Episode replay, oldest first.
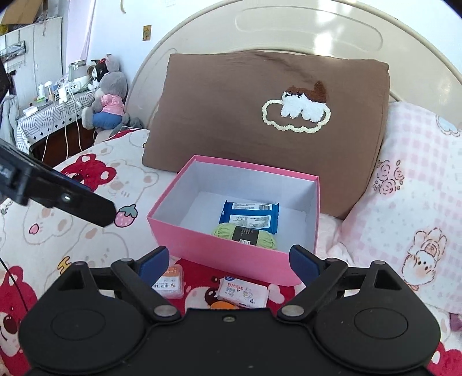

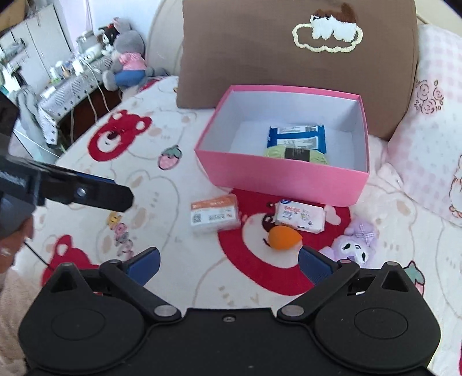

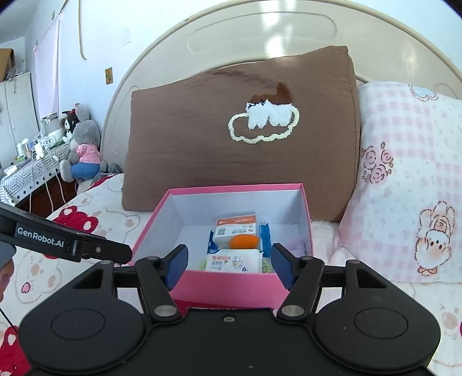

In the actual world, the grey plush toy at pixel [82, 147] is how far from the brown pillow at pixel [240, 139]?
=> I get 946 millimeters.
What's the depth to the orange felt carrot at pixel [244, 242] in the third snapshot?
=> I'd say 359 millimeters.
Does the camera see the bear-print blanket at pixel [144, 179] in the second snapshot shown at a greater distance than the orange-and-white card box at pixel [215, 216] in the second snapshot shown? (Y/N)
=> Y
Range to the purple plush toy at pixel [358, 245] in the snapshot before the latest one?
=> Roughly 274 millimeters from the viewpoint.
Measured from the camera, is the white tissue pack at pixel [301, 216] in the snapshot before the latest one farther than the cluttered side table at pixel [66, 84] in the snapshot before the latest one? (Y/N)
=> N
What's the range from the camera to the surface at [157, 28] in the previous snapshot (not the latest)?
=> 680 millimeters, roughly.
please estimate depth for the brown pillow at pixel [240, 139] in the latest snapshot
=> 419 millimeters from the camera.
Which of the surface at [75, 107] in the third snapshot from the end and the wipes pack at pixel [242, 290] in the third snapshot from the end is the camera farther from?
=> The surface at [75, 107] in the third snapshot from the end is deeper.
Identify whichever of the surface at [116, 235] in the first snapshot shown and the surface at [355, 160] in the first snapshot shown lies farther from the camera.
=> The surface at [116, 235] in the first snapshot shown sits farther back.
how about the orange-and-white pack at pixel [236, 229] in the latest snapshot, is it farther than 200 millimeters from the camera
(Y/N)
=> Y
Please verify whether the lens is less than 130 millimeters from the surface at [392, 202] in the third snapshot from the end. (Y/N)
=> N
